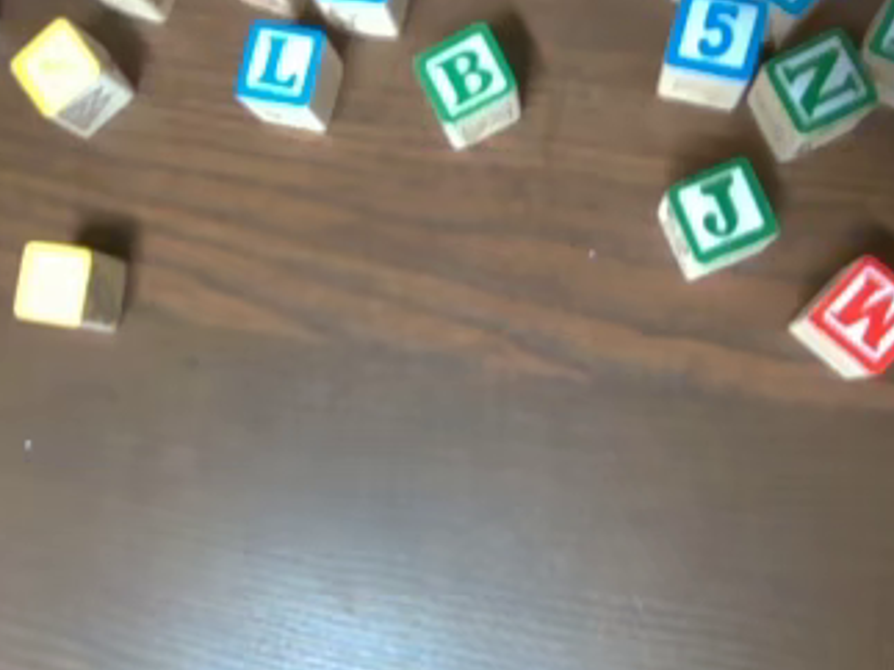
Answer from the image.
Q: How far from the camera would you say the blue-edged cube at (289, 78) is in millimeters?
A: The camera is 340 millimetres from the blue-edged cube at (289, 78).
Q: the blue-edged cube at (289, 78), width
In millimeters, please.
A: Probably around 38 millimetres.
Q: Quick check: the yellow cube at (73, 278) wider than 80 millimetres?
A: no
